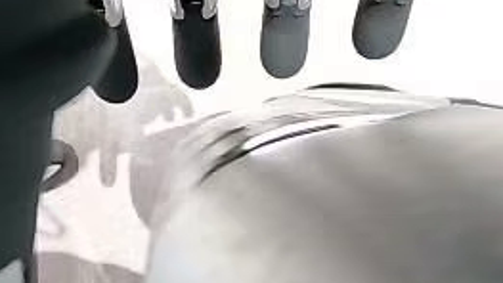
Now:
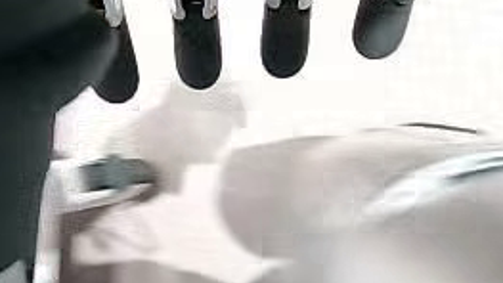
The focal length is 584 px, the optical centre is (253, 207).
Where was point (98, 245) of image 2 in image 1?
hidden
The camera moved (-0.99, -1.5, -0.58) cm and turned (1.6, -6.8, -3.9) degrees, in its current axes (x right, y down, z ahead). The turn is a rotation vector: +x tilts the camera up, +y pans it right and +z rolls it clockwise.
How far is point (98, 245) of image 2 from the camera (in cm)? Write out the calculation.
Match in image 1: hidden, so can't triangulate
Depth ≈ 82.6 cm
